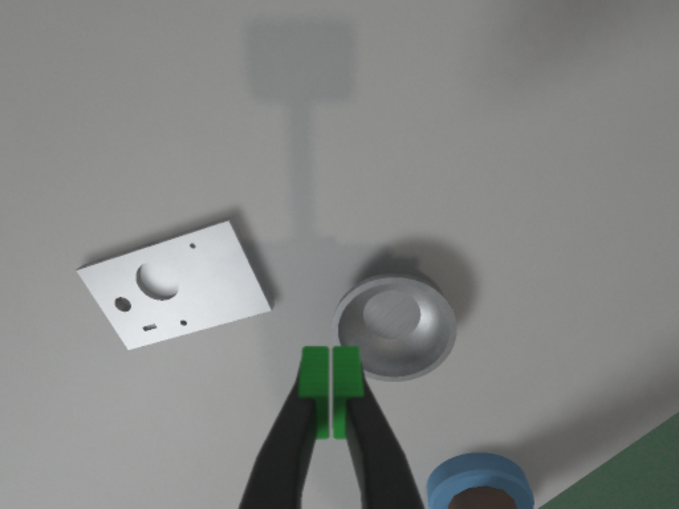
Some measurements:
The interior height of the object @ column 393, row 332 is 0.022 m.
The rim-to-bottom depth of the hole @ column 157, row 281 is 0.007 m.
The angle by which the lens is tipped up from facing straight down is 25 deg.
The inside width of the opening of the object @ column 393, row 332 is 0.077 m.
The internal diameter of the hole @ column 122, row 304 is 0.013 m.
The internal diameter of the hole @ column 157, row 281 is 0.032 m.
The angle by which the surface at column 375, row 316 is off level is 0 deg.
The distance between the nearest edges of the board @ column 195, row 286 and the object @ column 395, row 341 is 0.046 m.
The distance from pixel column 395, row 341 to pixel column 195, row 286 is 0.154 m.
